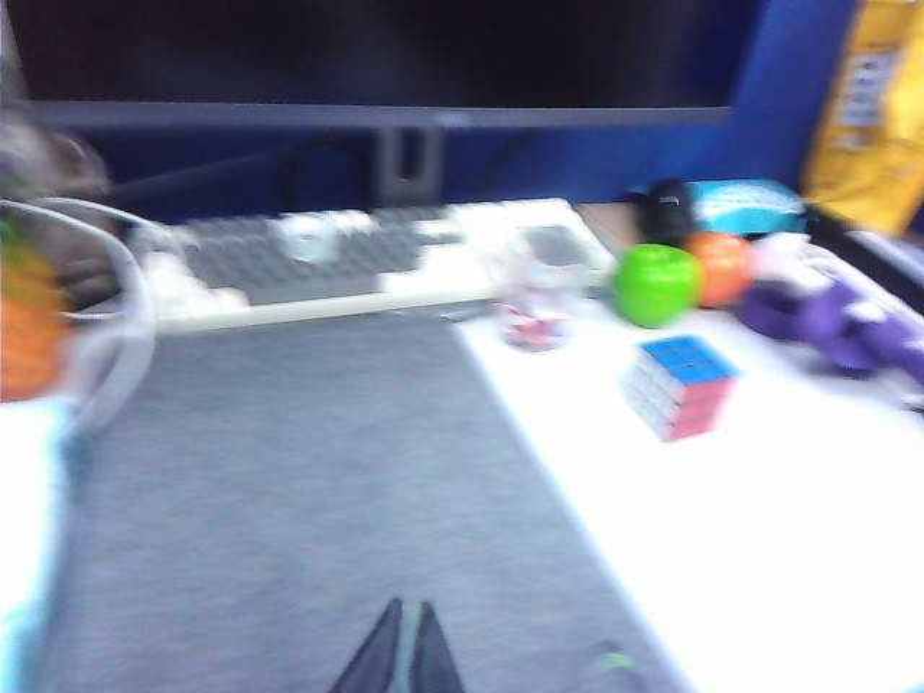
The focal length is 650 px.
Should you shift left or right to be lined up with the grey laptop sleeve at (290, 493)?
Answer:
I'd say left.
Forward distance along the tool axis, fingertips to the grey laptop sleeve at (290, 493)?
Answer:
Looks like 236 millimeters.
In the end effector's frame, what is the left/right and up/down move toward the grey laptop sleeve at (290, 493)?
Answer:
It's 103 millimeters to the left and 186 millimeters down in the gripper's frame.
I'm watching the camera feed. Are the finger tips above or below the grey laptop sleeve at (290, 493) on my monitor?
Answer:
In the image, the finger tips are below the grey laptop sleeve at (290, 493).
